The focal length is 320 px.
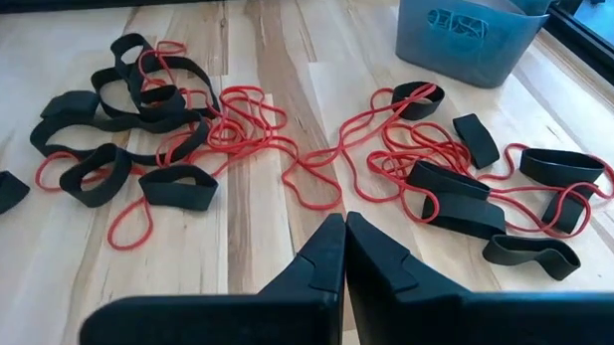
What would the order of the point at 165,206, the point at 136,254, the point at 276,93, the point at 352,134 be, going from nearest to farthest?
the point at 136,254 → the point at 165,206 → the point at 352,134 → the point at 276,93

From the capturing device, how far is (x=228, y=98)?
0.319 metres

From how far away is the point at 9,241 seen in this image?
0.231 metres

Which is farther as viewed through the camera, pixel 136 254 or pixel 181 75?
pixel 181 75

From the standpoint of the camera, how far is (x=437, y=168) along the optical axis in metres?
0.245

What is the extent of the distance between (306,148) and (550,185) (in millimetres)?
196

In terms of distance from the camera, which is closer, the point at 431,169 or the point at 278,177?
the point at 431,169

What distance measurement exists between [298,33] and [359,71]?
10.6 centimetres

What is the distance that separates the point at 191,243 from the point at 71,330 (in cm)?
8.1

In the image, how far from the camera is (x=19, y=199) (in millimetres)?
250

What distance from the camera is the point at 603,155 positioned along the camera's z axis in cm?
27.3

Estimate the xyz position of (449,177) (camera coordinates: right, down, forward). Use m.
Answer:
(0.106, 0.004, 0.237)

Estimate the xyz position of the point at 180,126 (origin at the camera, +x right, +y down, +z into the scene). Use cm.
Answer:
(-11.5, -4.2, 29.8)

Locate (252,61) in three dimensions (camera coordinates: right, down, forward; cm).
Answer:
(-6.1, -12.6, 36.5)

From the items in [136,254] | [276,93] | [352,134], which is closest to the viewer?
[136,254]

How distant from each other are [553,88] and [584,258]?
20.1 centimetres

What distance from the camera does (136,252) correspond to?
0.739 ft

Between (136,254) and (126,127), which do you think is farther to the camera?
(126,127)

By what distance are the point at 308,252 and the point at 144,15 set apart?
0.478 m

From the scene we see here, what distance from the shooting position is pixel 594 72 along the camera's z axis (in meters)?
0.350

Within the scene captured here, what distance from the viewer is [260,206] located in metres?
0.247

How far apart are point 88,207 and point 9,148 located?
0.111 m

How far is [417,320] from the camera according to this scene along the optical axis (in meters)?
0.047
